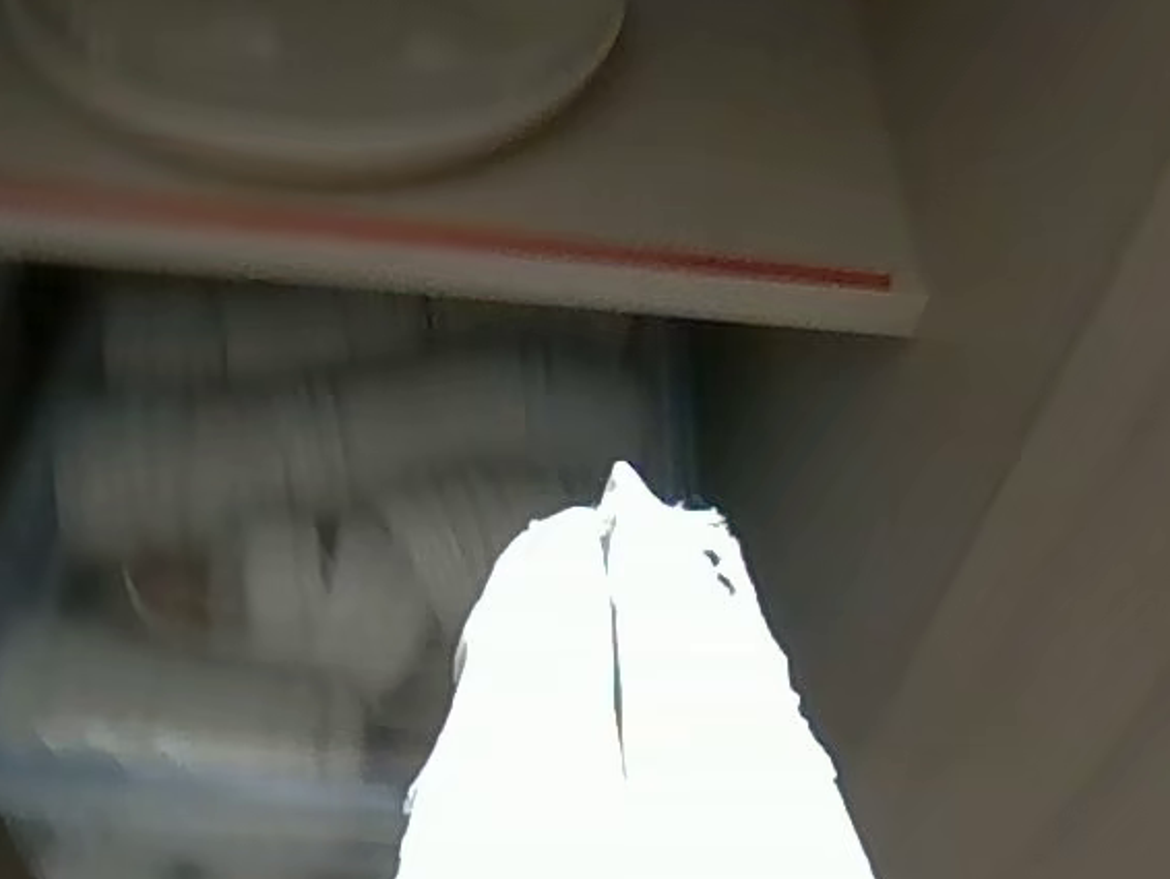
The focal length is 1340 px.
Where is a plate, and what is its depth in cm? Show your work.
Location: (315, 9)
Endpoints: (17, 23), (623, 23)
Span in pixels = 623 - 17 = 606 px
Actual span ≈ 19.5 cm
Distance = focal length · actual span / span in pixels = 1340 · 19.5 / 606 = 43.1 cm
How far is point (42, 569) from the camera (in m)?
0.573
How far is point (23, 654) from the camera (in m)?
0.529
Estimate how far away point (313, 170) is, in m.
0.400
